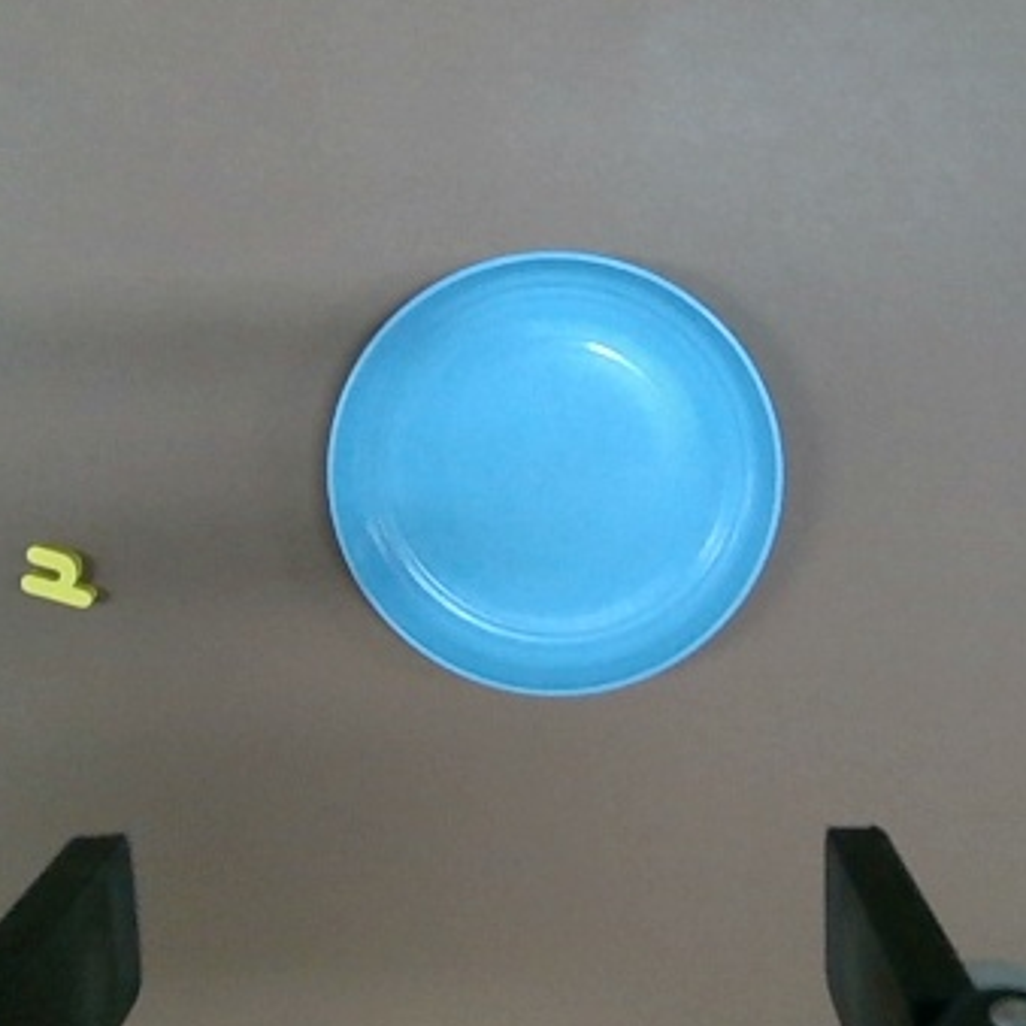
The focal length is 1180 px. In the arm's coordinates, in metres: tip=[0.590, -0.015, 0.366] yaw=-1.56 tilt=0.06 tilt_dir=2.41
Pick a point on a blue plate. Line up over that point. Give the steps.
Blue plate: pixel (558, 446)
Where the gripper would land: (562, 420)
Gap right in the image ≈ -0.001 m
Gap up in the image ≈ -0.012 m
Image right, in the arm's axes = (cos(yaw), sin(yaw)) = (cos(-1.56), sin(-1.56)) = (0.011, -1.000)
Image up, in the arm's axes = (-sin(yaw), cos(yaw)) = (1.000, 0.011)
Move = gap right × image right + gap up × image up = -0.001 × (0.011, -1.000) + (-0.012) × (1.000, 0.011) = (-0.012, 0.001) m
Target = tip + move = (0.590, -0.015) + (-0.012, 0.001) = (0.578, -0.014) m
Distance to move = √((-0.012)² + 0.001²) = 0.012 m
Lined up before the move (within 0.02 m)? 0.012 < 0.02, so yes
